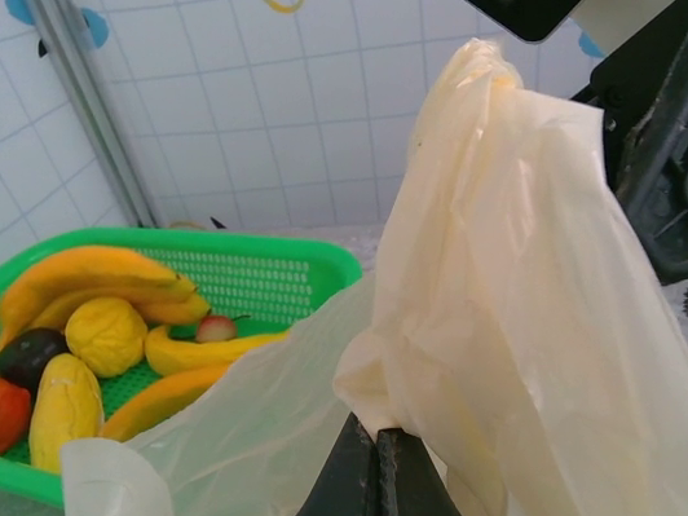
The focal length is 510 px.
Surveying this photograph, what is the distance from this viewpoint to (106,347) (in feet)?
1.533

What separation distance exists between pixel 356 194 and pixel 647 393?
0.677 metres

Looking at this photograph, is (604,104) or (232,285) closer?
(604,104)

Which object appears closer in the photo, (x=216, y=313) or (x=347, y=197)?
(x=216, y=313)

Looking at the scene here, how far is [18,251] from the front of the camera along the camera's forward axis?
1.952 ft

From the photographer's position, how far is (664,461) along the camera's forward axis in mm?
65

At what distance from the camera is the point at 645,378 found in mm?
65

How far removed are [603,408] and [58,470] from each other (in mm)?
413

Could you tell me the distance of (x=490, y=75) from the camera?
3.23 inches

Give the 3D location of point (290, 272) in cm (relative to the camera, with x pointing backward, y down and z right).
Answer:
(-47.6, 1.3, -4.9)

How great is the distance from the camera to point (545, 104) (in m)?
0.075

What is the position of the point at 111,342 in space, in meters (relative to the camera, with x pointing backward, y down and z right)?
(-0.469, 0.076, -0.210)

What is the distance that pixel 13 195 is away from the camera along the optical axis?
0.592 m

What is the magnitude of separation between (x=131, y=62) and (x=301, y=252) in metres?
0.403

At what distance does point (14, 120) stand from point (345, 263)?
17.37 inches

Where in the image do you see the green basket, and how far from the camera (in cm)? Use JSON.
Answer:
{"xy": [282, 268], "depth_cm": 47.8}

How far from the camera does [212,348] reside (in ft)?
1.505

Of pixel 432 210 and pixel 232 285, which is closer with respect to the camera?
pixel 432 210
